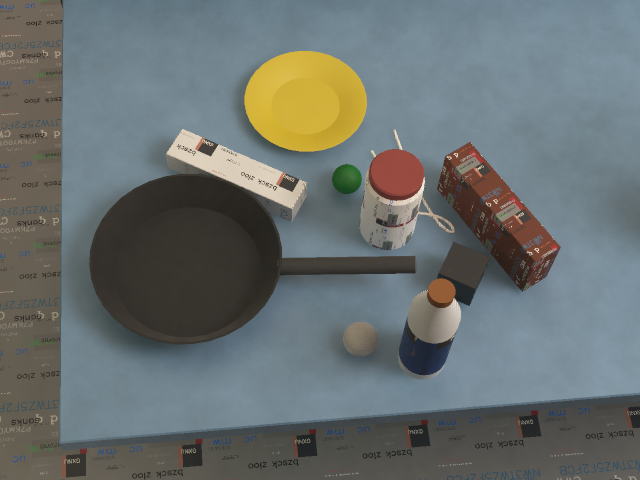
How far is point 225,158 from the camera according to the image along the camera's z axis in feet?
4.88

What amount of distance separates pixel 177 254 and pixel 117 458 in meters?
0.70

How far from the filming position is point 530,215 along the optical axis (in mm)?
1408

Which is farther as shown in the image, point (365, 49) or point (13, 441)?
point (13, 441)

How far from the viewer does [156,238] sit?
1.46 meters

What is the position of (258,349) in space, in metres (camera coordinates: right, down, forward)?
(-0.076, 0.136, 1.400)

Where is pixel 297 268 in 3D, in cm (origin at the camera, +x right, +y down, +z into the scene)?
(-2.8, 3.6, 140.4)

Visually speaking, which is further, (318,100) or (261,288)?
(318,100)

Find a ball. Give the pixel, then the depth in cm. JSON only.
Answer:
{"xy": [360, 339], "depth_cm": 136.7}

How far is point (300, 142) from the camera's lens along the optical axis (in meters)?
1.53

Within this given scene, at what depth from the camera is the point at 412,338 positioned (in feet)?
4.28

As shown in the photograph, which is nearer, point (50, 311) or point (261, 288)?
point (261, 288)

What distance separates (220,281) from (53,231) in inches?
35.02

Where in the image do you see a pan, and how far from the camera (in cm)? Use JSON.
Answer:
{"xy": [199, 259], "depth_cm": 145.2}

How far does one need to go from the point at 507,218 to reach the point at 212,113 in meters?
0.44

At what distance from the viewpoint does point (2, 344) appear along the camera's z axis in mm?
2112

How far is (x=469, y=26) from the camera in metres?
1.65

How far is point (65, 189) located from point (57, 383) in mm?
686

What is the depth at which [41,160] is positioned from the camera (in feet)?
7.56
